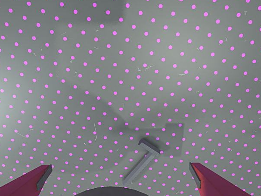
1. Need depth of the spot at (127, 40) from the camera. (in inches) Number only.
5.7
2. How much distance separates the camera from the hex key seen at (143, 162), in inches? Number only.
6.9
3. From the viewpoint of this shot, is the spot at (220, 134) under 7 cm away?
no
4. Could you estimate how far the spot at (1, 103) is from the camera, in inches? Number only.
6.5
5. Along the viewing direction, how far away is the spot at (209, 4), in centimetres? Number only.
13.7
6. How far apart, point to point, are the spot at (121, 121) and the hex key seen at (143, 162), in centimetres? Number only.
4.4
